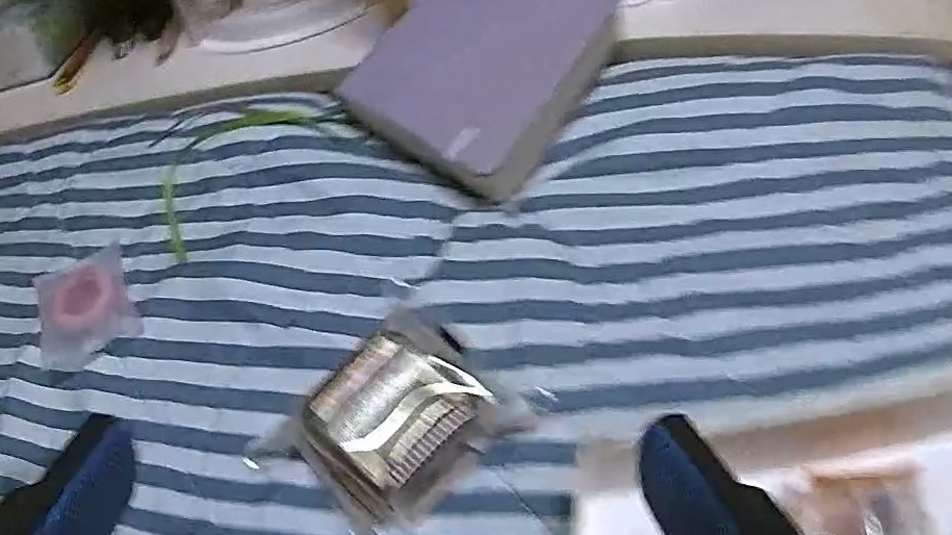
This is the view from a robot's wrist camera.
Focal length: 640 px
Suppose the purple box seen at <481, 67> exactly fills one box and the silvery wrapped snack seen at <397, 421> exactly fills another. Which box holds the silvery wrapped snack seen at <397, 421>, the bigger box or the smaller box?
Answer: the smaller box
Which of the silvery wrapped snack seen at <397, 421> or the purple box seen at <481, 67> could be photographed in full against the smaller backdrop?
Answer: the silvery wrapped snack
